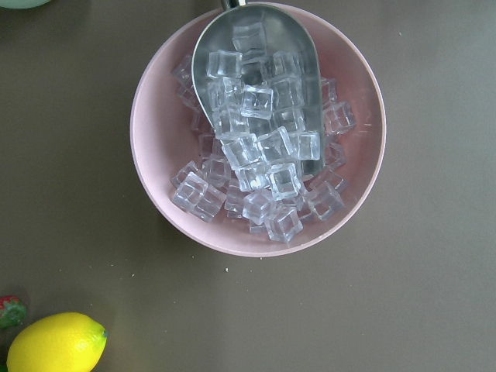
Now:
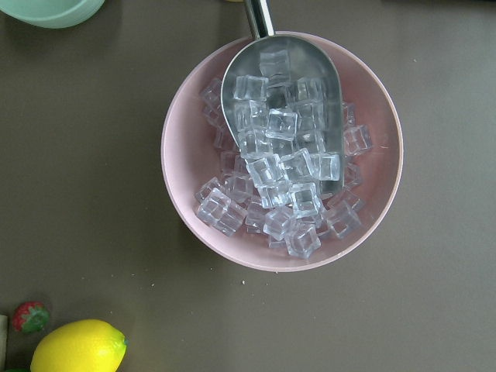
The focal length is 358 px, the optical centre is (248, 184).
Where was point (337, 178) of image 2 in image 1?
[317, 157]
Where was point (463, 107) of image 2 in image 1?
[450, 81]
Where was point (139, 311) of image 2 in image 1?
[119, 303]
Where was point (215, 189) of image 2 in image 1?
[190, 173]
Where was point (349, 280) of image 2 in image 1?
[336, 264]
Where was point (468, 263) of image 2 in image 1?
[457, 243]
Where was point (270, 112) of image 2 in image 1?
[245, 89]
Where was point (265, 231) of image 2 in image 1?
[245, 215]
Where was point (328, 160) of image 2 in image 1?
[308, 138]
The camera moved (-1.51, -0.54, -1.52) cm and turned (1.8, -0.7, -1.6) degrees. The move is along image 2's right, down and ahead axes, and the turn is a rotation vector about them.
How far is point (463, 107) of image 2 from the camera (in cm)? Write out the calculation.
In image 1: (450, 81)
Lens distortion: small
With the camera's turn undone = (450, 81) rotated by (-1.8, 0.7, 1.6) degrees = (457, 98)
Parallax in y = 98 − 107 = -9 px, too small to triangulate
Depth by eye ≈ 39.0 cm
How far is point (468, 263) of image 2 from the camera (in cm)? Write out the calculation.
In image 1: (457, 243)
Lens distortion: small
With the camera's turn undone = (457, 243) rotated by (-1.8, 0.7, 1.6) degrees = (462, 261)
Parallax in x = 462 − 468 = -6 px, too small to triangulate
Depth by eye ≈ 38.2 cm
